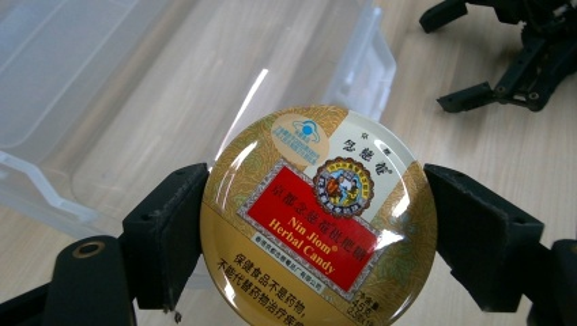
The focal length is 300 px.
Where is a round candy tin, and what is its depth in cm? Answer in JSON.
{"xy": [319, 220], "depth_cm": 8.2}
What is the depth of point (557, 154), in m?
0.266
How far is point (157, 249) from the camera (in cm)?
6.5
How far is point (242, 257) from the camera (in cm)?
8.1
